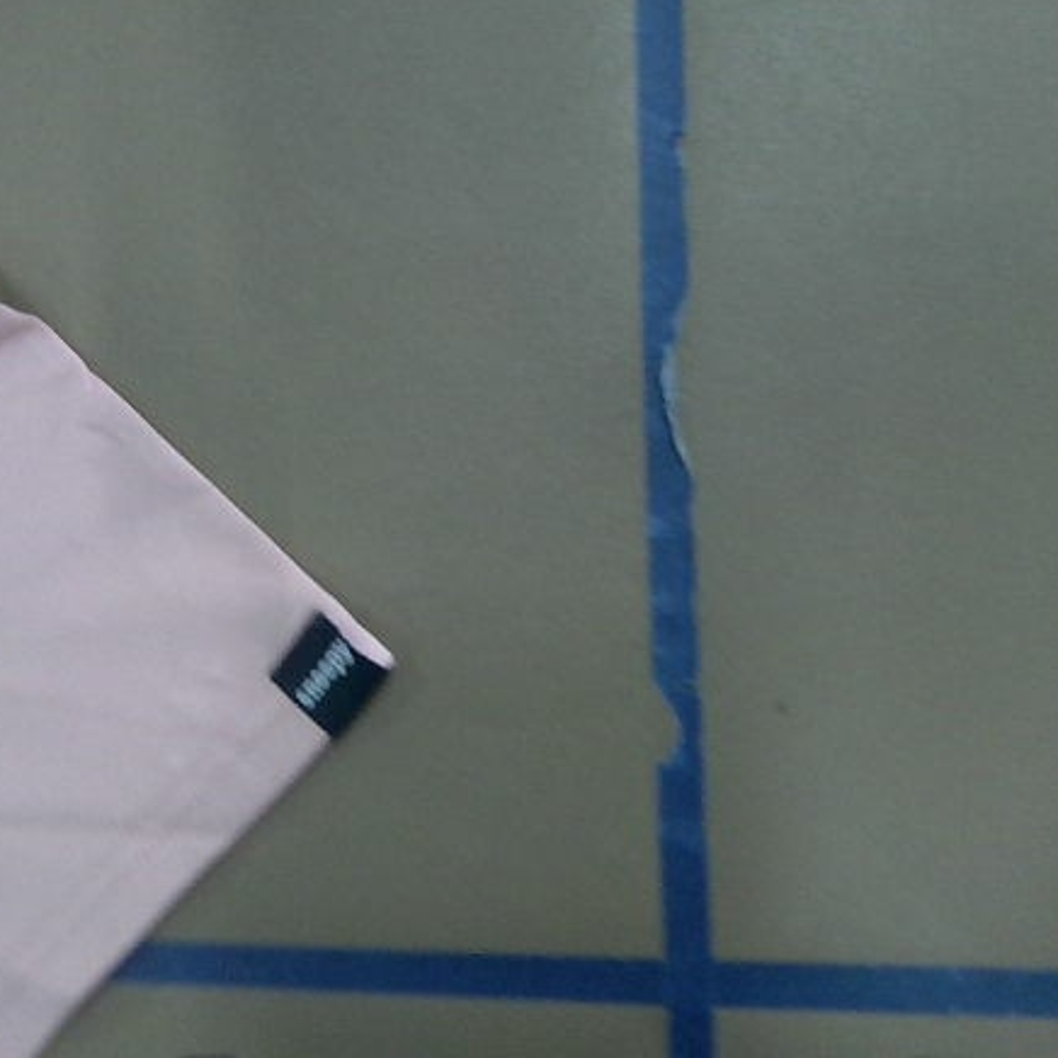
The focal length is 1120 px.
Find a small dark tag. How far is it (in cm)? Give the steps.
Location: (326, 675)
Edges: (294, 646), (363, 708)
Size in pixels = sqrt((363 - 294)^2 + (708 - 646)^2) = 93 px
Real size ≈ 2.0 cm
Depth = focal length * real size / size in pixels = 1120 * 2.0 / 93 = 24.1 cm
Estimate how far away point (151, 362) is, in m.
0.256
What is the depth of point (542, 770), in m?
0.241
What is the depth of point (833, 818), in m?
0.232
